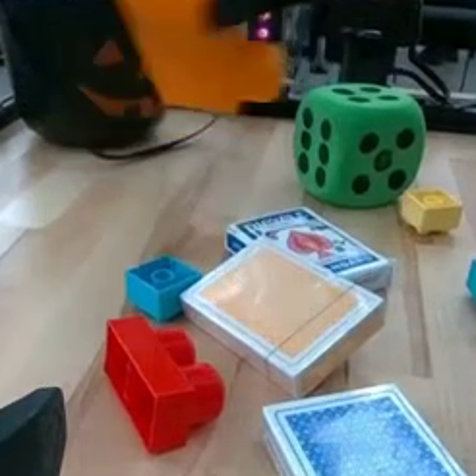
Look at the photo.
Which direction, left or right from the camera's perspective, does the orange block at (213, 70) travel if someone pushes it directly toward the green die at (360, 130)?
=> Right
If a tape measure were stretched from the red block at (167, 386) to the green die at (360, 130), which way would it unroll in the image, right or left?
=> Right
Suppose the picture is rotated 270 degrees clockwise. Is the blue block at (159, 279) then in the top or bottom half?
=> Bottom
